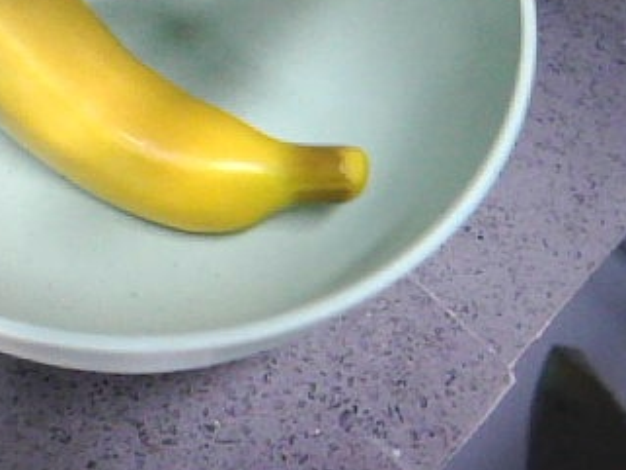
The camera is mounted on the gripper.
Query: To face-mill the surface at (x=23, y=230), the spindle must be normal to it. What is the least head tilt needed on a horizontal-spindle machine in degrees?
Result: ~78°.
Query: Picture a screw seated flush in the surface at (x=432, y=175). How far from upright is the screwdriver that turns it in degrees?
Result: ~73°.
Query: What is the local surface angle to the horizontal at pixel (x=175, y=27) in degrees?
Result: ~11°.
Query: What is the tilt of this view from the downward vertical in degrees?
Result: ~29°.
